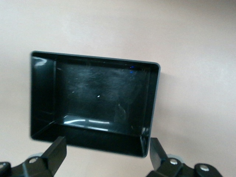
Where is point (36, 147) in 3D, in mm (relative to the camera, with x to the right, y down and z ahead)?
(-292, 208, 504)

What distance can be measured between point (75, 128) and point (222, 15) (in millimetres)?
544

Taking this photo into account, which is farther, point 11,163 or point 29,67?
point 11,163

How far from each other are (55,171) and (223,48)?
48.1 centimetres

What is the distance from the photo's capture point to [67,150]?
49.3 centimetres

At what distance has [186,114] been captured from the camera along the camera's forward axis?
432 mm

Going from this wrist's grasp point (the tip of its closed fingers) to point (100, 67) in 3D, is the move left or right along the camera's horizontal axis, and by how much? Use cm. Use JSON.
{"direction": "left", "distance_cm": 4.6}

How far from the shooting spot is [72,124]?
475 millimetres

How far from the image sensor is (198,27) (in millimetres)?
397

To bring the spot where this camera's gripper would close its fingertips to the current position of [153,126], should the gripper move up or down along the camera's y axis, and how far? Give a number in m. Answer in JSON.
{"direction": "down", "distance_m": 0.060}

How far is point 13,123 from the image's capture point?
0.502 meters

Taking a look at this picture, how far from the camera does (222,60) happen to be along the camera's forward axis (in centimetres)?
40.2

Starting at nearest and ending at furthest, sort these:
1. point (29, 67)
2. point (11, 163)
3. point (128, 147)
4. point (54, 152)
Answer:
point (54, 152), point (128, 147), point (29, 67), point (11, 163)

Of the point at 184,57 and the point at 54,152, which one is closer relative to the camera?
the point at 54,152

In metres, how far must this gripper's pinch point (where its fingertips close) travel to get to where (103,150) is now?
0.235

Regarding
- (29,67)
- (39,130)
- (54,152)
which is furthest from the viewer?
(29,67)

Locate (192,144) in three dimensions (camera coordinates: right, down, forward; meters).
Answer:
(0.230, 0.172, 0.442)

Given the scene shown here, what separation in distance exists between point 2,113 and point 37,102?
8.20 inches

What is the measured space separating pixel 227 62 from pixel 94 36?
0.395 metres

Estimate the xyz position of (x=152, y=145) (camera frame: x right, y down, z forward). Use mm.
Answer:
(32, 53, 134)

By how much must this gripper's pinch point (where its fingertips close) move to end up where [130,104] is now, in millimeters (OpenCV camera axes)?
(46, -12, 282)

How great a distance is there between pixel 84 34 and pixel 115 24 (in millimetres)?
101

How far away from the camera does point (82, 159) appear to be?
0.490 meters

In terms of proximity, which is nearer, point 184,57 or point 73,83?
point 184,57

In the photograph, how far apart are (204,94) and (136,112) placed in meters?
0.209

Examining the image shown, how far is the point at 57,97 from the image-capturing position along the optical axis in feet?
1.544

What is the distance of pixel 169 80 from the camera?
425 mm
